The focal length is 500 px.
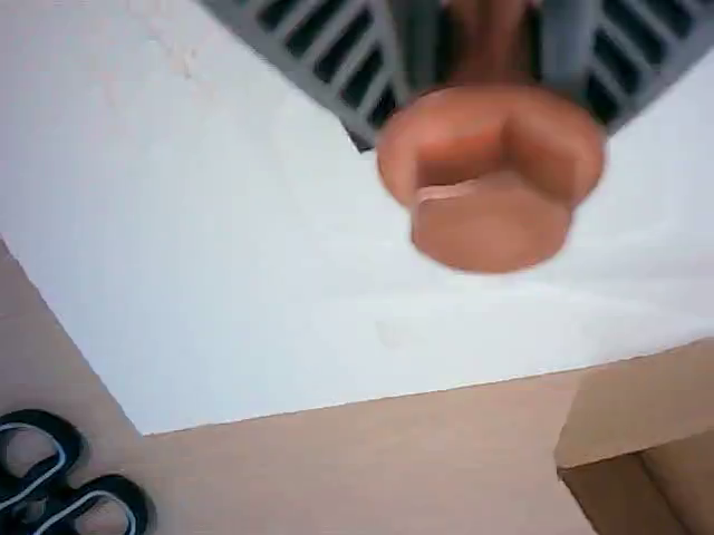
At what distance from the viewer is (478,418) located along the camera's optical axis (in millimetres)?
235

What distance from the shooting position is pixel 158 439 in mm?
249

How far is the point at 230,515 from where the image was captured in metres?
0.238

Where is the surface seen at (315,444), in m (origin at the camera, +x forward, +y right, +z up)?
(0.254, -0.021, -0.090)

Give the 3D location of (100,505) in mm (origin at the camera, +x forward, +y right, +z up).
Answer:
(227, -115, -108)

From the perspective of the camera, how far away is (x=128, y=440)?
0.803 ft

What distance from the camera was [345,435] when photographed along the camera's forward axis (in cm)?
25.2

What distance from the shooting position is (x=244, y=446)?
0.253 m

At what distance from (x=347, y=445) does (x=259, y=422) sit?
4.6cm

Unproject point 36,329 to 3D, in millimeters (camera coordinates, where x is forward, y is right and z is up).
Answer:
(256, -162, -32)

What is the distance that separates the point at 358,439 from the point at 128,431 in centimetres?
11.2

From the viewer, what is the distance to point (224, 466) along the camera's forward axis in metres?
0.249

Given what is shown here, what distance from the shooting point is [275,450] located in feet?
0.833

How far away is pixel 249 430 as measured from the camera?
0.255 metres
